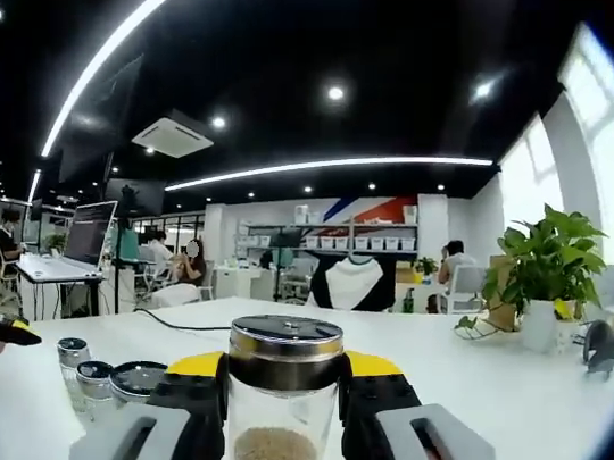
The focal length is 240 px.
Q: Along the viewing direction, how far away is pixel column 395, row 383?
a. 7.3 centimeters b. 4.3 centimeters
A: a
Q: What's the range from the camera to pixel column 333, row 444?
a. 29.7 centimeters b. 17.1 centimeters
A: b
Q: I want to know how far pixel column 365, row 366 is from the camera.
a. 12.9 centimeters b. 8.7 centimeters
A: b
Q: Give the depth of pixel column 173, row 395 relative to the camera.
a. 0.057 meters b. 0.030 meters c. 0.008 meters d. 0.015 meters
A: a
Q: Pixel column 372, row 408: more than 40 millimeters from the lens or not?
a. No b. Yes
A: b
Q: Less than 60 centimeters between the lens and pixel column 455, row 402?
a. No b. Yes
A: b
